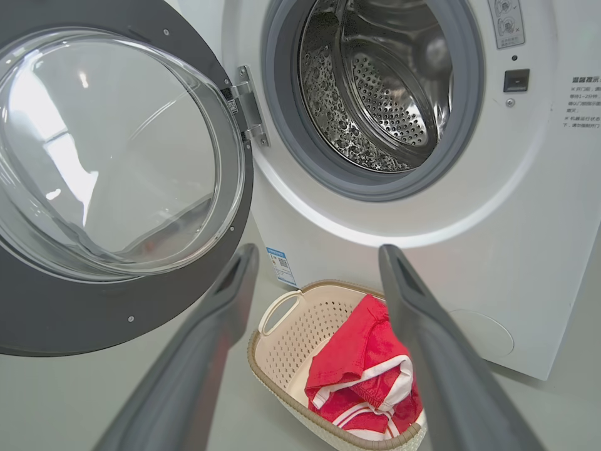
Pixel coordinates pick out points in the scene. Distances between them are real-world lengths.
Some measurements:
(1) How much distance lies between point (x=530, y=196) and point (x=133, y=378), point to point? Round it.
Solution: about 82 centimetres
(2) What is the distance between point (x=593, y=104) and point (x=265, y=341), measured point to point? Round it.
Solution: about 52 centimetres
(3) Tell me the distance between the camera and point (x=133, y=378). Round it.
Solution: about 68 centimetres
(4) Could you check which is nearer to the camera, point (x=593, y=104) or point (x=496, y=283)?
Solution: point (x=593, y=104)
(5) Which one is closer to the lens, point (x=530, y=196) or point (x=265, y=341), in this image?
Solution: point (x=530, y=196)
